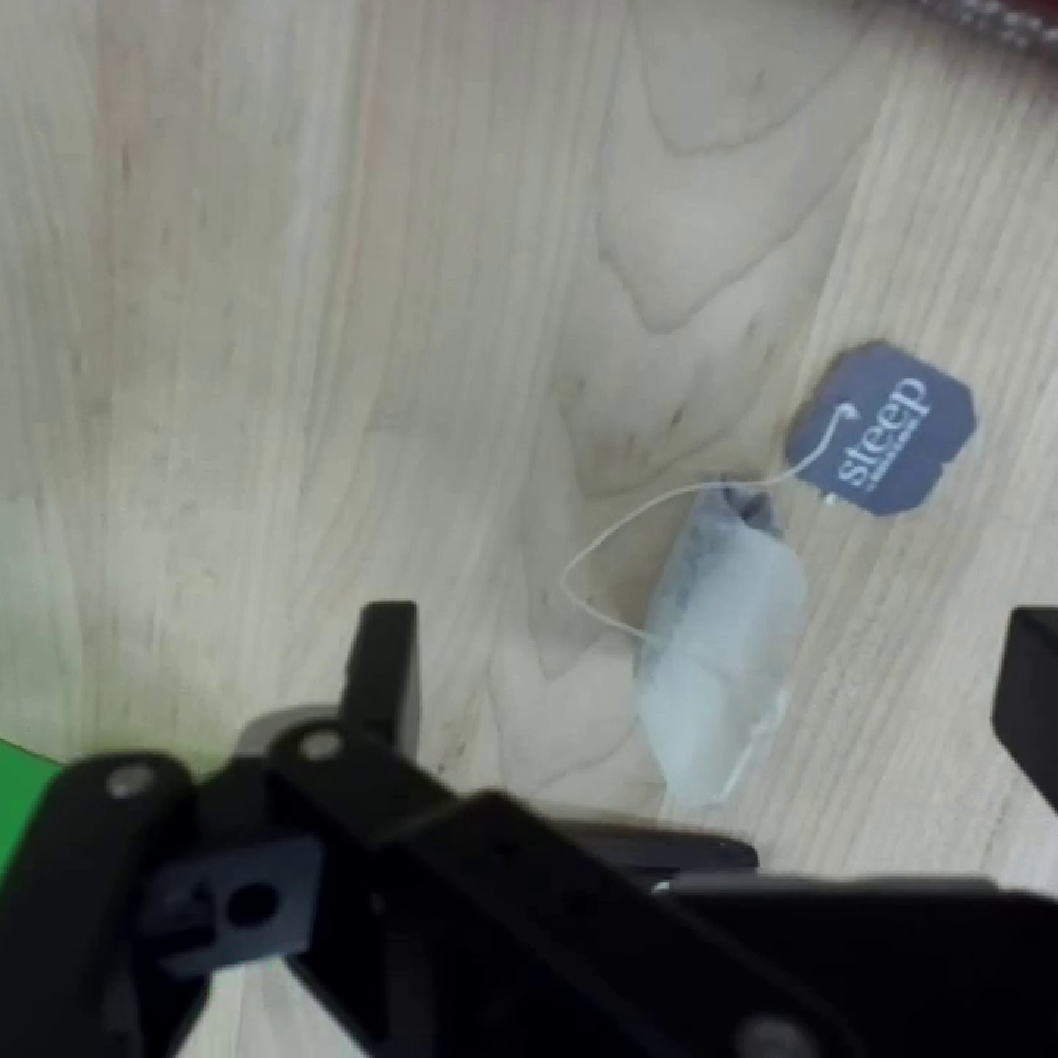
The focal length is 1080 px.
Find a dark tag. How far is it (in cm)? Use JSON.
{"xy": [905, 420], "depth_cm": 19.1}
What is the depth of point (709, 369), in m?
0.19
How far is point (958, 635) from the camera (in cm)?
20.8
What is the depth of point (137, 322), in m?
0.20
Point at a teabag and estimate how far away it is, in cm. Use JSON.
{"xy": [722, 622], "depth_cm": 18.1}
